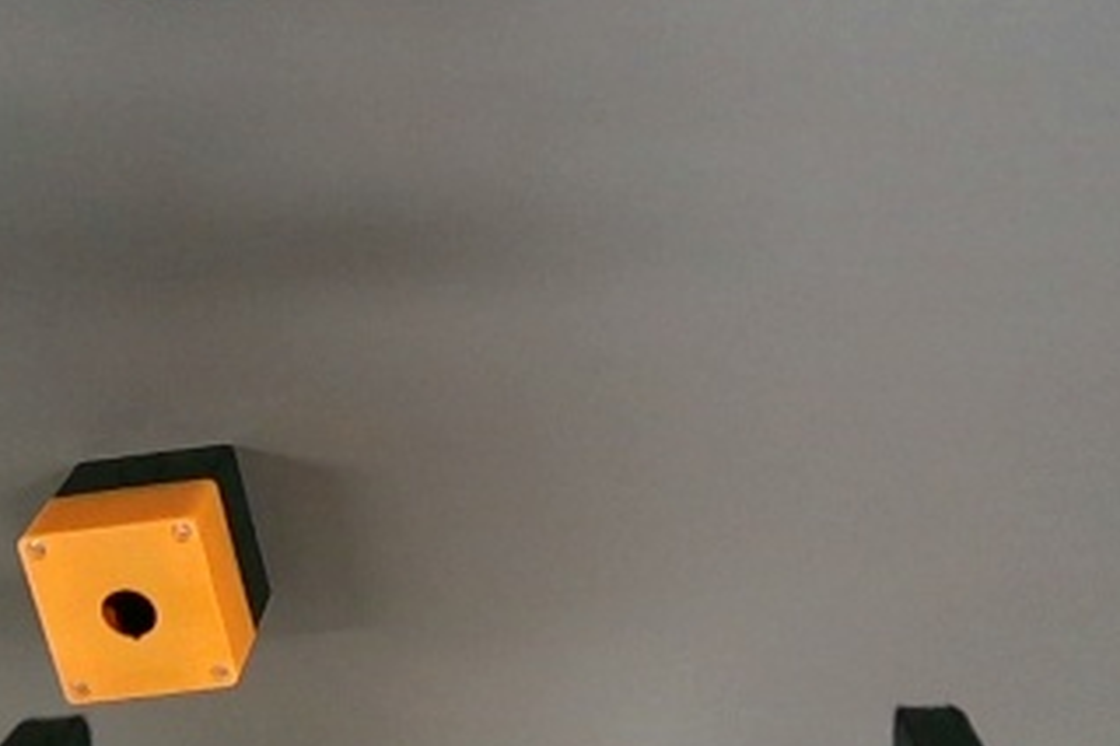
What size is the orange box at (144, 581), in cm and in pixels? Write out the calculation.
Actual size ≈ 9.9 cm
Endpoints: (129, 456), (159, 696)
Apparent size = √((159 − 129)² + (696 − 456)²) = 242 px
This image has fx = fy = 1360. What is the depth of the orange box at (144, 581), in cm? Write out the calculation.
Depth = focal length × actual size ÷ apparent size = 1360 × 9.9 ÷ 242 = 55.6 cm
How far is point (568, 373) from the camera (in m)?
0.570
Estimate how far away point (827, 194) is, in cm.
54.5
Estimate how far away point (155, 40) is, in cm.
52.6
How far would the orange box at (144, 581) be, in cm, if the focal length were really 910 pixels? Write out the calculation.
Depth = focal length × actual size ÷ apparent size = 910 × 9.9 ÷ 242 = 37.2 cm
